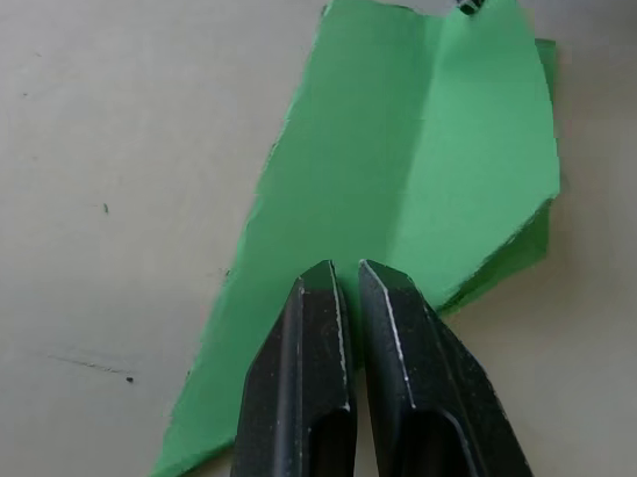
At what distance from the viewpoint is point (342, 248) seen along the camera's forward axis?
10.6cm

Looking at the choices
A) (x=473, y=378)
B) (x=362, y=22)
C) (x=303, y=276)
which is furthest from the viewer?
(x=362, y=22)

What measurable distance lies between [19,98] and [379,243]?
4.09 inches

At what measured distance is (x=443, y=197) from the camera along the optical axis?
0.378ft

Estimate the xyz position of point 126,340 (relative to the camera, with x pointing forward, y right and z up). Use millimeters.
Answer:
(92, -39, -21)

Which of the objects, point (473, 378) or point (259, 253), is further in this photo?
point (259, 253)

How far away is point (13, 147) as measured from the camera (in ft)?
0.376

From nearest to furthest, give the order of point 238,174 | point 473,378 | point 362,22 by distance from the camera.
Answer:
point 473,378 < point 238,174 < point 362,22

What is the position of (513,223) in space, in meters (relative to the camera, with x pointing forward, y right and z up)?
(0.107, 0.045, 0.003)

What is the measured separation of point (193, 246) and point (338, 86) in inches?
2.43

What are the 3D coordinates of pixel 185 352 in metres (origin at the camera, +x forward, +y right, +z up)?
(0.091, -0.027, -0.023)

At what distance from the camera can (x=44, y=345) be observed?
91 mm

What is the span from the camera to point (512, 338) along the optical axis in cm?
9.8

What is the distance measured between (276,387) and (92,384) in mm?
45

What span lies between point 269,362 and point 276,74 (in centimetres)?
8.8

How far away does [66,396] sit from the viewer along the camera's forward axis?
86 millimetres

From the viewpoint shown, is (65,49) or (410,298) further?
(65,49)

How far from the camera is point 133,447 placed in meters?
0.082

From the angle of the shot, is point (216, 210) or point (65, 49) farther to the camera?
point (65, 49)

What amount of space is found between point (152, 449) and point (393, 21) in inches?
5.09

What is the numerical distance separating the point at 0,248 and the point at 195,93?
0.061m

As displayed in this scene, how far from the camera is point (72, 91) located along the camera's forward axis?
12.4 centimetres

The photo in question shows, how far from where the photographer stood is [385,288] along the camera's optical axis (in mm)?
85
